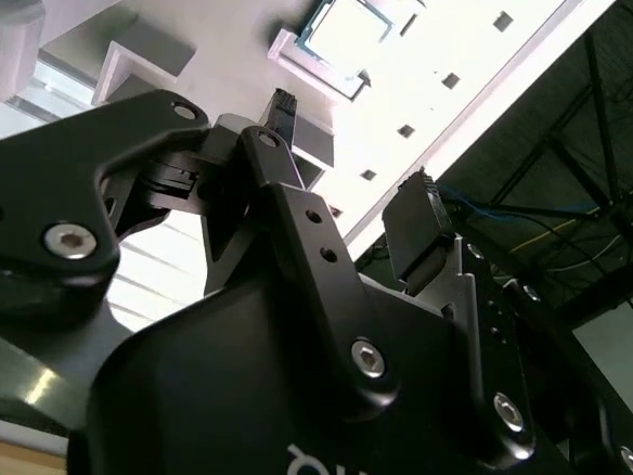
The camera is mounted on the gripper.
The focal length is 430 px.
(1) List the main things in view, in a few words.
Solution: robot gripper, pale perforated board, square plate, blocky fixtures, cables
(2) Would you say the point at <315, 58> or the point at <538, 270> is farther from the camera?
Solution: the point at <538, 270>
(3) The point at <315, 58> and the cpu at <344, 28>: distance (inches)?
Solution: ~0.8 inches
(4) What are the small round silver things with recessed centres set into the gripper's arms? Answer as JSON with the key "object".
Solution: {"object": "screws"}
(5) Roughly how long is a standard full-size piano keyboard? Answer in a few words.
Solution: about 1.2 metres
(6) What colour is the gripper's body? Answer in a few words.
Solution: black
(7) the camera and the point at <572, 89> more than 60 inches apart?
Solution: no
